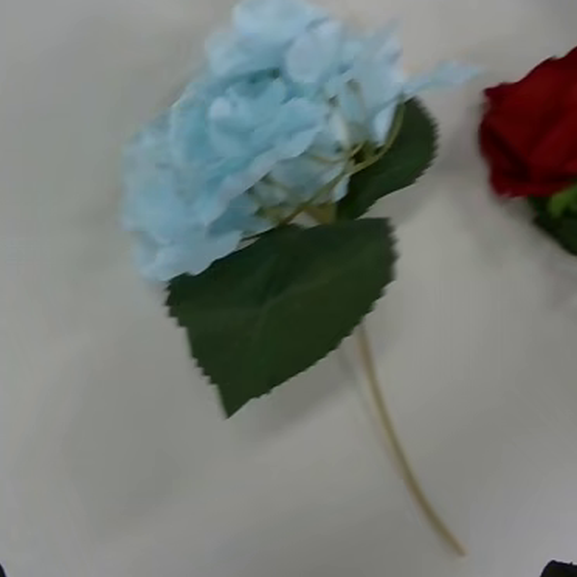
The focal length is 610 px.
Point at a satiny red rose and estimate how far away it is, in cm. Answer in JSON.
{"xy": [543, 131], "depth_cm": 32.1}
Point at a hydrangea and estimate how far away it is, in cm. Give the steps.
Position in the image: (279, 106)
Edge pixels: (204, 64), (333, 200)
Span in the image = √((333 − 204)² + (200 − 64)²) = 187 px
Actual span ≈ 7.6 cm
Distance = focal length × actual span / span in the image = 610 × 7.6 / 187 = 24.8 cm
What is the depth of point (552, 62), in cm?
33.0
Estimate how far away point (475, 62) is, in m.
0.374
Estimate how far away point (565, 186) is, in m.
0.332
